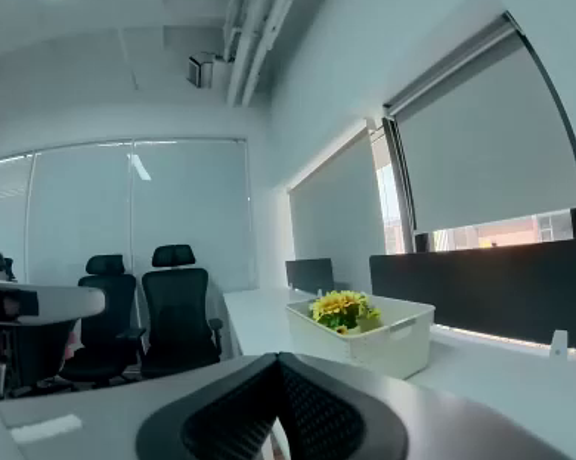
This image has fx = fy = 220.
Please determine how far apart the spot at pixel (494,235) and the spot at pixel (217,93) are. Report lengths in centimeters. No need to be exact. About 268 cm apart.
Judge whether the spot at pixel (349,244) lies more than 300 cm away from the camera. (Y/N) N.
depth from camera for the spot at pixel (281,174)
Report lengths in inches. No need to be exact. That's 81 in.
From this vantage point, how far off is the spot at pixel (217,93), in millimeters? 2233 mm, roughly.
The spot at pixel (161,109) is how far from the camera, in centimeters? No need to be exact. Its depth is about 201 cm.
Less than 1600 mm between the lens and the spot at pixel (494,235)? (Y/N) Y.
